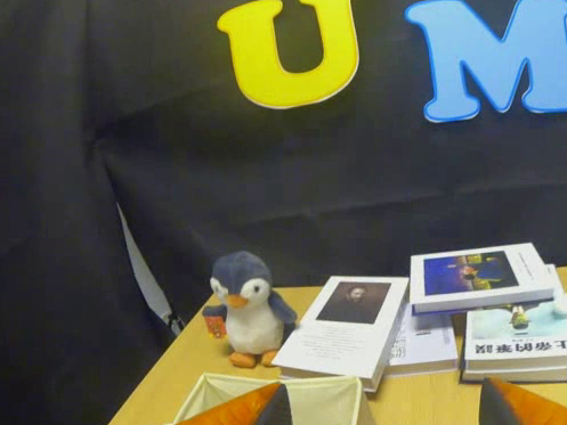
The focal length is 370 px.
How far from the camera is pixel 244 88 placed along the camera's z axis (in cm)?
83.0

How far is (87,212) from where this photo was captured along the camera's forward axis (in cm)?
96.4

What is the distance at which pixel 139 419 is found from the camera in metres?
0.551

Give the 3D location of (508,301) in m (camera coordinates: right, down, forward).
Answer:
(0.339, 0.156, 0.483)

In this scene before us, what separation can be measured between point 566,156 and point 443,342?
1.745ft

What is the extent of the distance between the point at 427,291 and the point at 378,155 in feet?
1.226

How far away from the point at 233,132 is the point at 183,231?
35.8 cm

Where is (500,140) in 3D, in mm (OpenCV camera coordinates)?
(440, -185, 675)

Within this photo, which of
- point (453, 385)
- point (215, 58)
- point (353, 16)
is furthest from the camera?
point (215, 58)

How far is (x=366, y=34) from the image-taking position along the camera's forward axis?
694 mm

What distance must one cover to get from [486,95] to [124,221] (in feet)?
3.490

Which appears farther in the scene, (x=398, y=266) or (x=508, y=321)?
(x=398, y=266)

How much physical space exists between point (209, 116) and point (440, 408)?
33.20 inches

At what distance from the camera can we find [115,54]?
0.903 meters

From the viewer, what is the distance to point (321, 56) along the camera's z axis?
29.39 inches

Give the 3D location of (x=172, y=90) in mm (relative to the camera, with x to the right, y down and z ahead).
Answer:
(-299, -354, 891)

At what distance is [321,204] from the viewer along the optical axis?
879 mm

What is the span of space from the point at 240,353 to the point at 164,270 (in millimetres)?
593

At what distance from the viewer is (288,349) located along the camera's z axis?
55.6cm

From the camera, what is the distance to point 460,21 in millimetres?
608

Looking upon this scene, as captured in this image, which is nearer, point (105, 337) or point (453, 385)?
point (453, 385)

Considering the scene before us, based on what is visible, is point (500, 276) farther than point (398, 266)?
No

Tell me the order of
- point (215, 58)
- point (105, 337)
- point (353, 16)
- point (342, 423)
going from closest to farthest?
point (342, 423), point (353, 16), point (215, 58), point (105, 337)
